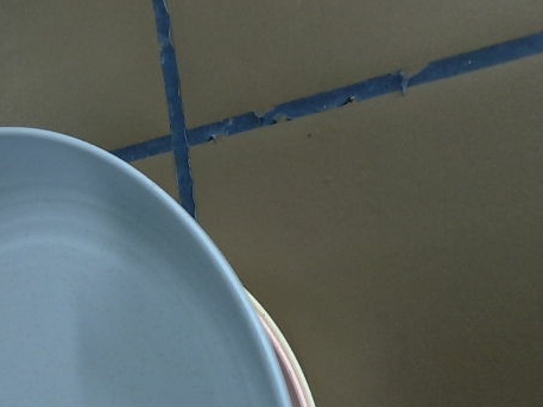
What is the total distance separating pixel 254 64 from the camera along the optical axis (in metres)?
0.306

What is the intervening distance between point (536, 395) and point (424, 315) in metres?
0.056

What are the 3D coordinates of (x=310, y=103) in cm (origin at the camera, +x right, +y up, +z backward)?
(2.1, 5.3, -29.3)

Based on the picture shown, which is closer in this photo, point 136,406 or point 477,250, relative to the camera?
point 136,406

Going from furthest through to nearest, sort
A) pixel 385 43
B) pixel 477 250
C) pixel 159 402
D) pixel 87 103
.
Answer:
pixel 87 103 → pixel 385 43 → pixel 477 250 → pixel 159 402

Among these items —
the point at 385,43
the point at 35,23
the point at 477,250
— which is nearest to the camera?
the point at 477,250

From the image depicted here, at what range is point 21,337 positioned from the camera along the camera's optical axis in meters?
0.197

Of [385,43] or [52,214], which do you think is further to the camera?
[385,43]

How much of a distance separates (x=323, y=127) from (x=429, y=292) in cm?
9.8

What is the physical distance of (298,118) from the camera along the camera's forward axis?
29.4cm

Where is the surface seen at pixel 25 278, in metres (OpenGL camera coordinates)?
(-0.090, -0.027, -0.197)

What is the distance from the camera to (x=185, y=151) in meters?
0.314

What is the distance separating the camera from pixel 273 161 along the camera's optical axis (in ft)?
0.970

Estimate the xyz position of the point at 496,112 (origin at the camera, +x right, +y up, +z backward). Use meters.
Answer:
(0.105, 0.043, -0.262)

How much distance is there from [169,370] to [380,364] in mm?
124

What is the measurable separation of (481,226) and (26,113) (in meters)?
0.286

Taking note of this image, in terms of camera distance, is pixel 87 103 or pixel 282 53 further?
pixel 87 103

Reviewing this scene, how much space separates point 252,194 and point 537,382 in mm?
161

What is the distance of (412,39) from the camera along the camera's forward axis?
0.279 m

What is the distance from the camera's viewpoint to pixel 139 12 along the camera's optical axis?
1.103ft

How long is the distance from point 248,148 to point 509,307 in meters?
0.150

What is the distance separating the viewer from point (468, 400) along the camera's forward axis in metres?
0.252

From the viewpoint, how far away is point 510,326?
250 millimetres
